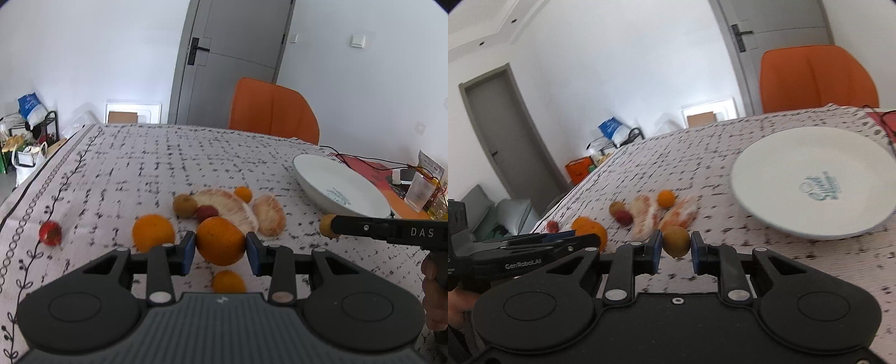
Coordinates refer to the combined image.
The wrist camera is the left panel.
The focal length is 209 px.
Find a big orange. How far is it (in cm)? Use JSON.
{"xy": [220, 240], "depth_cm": 13.2}
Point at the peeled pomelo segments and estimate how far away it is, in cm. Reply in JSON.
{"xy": [232, 205], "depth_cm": 24.1}
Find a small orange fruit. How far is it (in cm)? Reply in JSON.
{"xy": [228, 281], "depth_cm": 15.1}
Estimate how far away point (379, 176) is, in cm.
58.8
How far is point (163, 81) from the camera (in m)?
1.466
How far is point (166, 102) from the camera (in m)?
1.573
